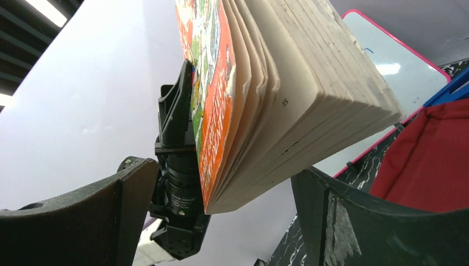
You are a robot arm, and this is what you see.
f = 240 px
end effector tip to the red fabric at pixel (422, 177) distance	41.1 cm.
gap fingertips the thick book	8.0 cm.
